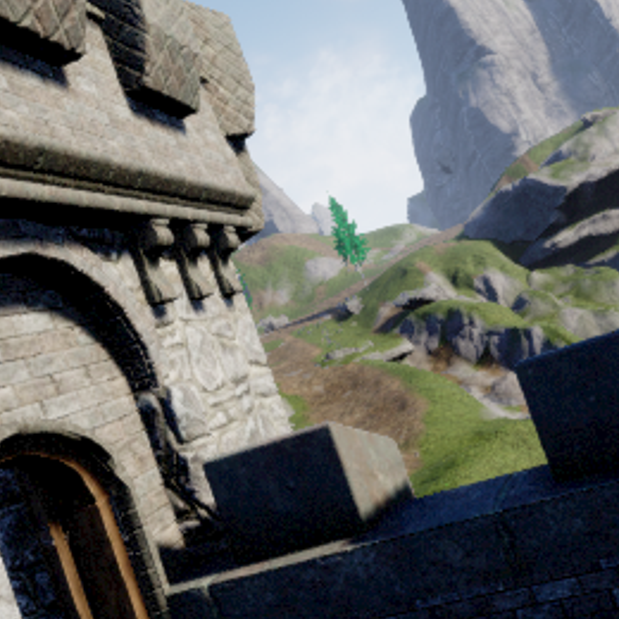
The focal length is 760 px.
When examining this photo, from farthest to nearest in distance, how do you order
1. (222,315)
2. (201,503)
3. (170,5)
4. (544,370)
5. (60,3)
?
(222,315) → (170,5) → (201,503) → (60,3) → (544,370)

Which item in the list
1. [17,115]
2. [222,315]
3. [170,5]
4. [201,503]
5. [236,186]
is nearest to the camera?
[17,115]

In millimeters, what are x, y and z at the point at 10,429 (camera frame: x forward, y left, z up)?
(6077, 2170, -878)

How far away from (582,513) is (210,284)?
19.0 feet

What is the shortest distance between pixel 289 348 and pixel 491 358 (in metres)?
20.9

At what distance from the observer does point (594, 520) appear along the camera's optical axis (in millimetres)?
5399

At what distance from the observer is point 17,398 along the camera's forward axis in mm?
6443

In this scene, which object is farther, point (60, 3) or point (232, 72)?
point (232, 72)

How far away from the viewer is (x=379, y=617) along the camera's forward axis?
20.4 ft

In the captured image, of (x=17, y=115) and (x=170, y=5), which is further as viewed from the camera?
(x=170, y=5)

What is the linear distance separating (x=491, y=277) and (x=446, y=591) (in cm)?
6646

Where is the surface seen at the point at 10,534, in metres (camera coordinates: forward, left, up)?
(8.28, 2.94, -2.24)

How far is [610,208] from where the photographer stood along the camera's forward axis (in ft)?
242

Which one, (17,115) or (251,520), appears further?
(251,520)

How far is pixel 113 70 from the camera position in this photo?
8.07 m

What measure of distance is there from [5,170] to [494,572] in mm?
4745

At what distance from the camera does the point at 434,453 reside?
127 ft

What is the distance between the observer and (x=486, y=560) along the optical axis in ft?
19.0

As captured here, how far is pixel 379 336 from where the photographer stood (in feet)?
220

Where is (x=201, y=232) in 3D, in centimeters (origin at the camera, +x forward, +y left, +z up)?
(920, 122, 93)

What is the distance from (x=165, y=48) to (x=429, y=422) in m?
35.8

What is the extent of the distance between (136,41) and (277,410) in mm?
5021

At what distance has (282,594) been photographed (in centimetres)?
657
